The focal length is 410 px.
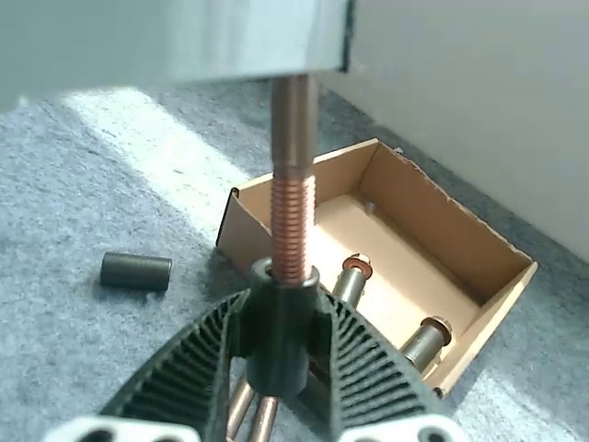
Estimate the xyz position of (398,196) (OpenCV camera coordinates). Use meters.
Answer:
(0.075, -0.020, 0.335)

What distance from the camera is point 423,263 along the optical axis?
32.5cm

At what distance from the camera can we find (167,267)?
0.226 meters

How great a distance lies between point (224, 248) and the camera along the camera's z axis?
0.851ft

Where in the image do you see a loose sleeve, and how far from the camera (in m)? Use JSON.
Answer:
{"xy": [137, 271], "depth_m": 0.221}

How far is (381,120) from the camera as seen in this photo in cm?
48.5

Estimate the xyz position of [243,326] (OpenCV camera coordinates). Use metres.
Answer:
(-0.016, 0.028, 0.109)

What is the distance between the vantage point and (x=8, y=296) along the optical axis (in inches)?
7.95

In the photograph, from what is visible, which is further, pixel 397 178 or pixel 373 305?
pixel 397 178

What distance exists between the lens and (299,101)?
0.280 ft

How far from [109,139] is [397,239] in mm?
234

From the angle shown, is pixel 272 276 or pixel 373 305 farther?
pixel 373 305

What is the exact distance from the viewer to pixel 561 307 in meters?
0.349

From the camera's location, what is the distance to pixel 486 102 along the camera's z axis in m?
0.411

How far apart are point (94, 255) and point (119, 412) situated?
0.597 feet

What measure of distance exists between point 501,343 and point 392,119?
0.907 feet

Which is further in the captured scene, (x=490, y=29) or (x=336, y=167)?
(x=490, y=29)

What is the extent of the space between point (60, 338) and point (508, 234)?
0.379m
